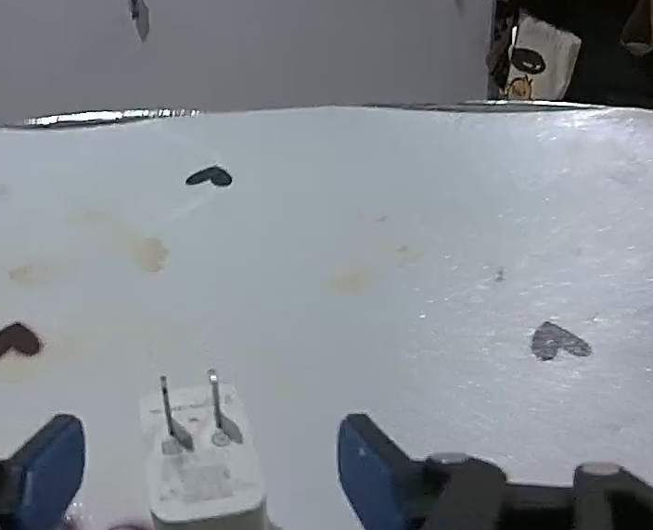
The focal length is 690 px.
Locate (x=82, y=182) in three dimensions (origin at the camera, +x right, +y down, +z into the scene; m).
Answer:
(-0.149, -0.051, 0.402)

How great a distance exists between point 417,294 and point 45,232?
0.20 m

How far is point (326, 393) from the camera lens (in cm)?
25.8

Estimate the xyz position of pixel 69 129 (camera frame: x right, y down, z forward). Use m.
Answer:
(-0.187, -0.100, 0.474)

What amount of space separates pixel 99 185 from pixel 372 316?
198 millimetres

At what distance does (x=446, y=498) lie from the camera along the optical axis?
0.09 metres

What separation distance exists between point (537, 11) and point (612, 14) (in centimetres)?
12.5

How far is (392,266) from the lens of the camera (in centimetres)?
33.1

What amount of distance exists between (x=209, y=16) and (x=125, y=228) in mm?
787

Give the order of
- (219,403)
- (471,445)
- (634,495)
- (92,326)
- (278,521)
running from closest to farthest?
(634,495) → (219,403) → (278,521) → (471,445) → (92,326)

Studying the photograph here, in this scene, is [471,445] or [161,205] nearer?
[471,445]

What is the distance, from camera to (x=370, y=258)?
1.107ft

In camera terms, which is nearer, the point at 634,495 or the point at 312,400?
the point at 634,495

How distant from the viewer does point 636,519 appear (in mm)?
81

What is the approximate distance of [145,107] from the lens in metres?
1.10

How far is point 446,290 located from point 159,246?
14.4 cm

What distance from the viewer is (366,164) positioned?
422 mm

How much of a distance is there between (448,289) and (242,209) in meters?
0.12

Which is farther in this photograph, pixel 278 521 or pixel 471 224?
pixel 471 224

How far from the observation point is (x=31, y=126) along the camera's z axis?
47.8cm

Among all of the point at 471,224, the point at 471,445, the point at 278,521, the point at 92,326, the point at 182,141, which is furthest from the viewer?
the point at 182,141

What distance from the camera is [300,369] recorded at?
269mm

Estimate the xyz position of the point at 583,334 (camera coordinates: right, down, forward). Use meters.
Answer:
(0.114, 0.030, 0.289)
